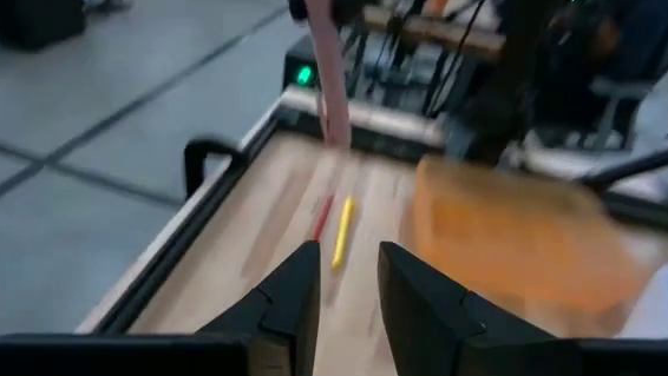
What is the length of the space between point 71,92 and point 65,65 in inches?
18.44

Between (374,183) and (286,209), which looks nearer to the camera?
(286,209)

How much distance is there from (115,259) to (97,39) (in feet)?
8.329

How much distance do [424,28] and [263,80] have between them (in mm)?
1711

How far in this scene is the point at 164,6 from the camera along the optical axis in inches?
160.48

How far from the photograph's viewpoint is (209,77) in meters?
2.874

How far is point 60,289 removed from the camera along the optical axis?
1.291 m

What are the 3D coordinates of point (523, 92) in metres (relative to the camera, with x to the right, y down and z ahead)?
(0.282, -0.142, 0.580)

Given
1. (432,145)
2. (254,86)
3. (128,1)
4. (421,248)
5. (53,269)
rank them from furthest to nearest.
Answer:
(128,1)
(254,86)
(53,269)
(432,145)
(421,248)

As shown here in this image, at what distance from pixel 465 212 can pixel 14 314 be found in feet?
4.714

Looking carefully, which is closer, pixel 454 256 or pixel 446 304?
pixel 446 304

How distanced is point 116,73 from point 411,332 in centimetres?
316.2

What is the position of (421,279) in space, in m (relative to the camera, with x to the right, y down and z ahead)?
(0.018, 0.019, 0.081)

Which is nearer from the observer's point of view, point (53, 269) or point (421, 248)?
point (421, 248)

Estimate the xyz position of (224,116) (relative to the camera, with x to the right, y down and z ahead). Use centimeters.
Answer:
(-70.6, -46.4, 245.0)

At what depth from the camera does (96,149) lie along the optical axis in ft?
6.444

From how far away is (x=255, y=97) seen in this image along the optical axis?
2.721 meters

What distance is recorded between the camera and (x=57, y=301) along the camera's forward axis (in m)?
1.257

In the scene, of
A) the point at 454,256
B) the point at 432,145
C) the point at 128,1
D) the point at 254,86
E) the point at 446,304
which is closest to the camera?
the point at 446,304

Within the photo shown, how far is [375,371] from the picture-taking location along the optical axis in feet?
1.214

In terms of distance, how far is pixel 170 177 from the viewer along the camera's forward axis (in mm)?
1872

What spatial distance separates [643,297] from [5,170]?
229.2cm

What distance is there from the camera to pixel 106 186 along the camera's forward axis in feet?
5.725
